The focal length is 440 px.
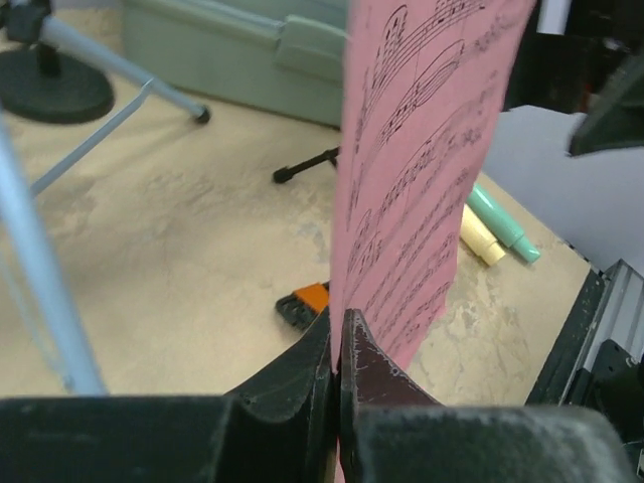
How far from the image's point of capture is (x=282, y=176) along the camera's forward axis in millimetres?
491

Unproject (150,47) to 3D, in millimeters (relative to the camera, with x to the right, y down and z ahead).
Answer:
(-185, -211, 492)

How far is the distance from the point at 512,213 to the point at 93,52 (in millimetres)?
562

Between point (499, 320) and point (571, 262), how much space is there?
0.21 meters

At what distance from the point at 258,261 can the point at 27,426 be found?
0.39 metres

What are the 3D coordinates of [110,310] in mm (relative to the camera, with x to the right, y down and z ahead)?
(-161, 53, 348)

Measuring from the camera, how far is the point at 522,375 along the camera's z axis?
0.44 meters

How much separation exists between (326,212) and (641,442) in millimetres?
402

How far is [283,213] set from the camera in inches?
18.54

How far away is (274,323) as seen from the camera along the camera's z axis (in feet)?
1.26

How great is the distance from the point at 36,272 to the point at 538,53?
1.061 feet

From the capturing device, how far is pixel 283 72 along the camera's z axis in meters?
0.52

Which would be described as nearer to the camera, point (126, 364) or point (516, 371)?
point (126, 364)

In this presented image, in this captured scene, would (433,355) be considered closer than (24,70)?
Yes

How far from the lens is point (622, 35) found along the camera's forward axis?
0.25 m

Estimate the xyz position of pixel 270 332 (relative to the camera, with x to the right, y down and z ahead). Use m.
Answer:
(-0.043, 0.078, 0.378)

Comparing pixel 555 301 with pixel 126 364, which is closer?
pixel 126 364

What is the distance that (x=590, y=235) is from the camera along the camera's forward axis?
2.135 ft

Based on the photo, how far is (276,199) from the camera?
0.48 meters

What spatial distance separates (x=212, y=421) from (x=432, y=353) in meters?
0.41

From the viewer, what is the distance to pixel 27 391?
298mm

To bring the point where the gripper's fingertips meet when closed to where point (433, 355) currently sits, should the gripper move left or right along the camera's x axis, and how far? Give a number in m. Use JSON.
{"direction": "right", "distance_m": 0.102}

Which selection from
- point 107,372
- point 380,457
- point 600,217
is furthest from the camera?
point 600,217

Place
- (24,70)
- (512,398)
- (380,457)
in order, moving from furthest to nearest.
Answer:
1. (24,70)
2. (512,398)
3. (380,457)

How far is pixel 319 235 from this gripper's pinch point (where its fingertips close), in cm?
32.2

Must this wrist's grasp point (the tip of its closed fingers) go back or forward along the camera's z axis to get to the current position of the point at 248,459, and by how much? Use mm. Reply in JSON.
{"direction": "back", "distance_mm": 107}

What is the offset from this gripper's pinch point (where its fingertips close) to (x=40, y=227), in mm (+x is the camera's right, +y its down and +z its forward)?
(-131, -31, 55)
